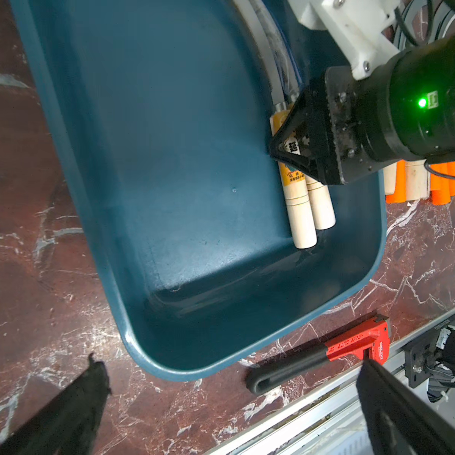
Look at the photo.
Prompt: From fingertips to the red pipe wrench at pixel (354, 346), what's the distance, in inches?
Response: approx. 11.8 in

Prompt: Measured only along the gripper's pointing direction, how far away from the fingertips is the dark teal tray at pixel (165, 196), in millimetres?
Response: approx. 144 mm

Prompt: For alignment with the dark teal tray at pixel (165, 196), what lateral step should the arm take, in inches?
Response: 2.3 in to the left

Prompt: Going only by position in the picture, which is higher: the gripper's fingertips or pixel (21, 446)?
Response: the gripper's fingertips

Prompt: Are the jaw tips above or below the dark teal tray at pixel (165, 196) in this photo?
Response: below

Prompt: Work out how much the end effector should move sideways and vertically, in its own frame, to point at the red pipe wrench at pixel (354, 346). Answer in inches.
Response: 6.2 in to the right, 7.5 in down

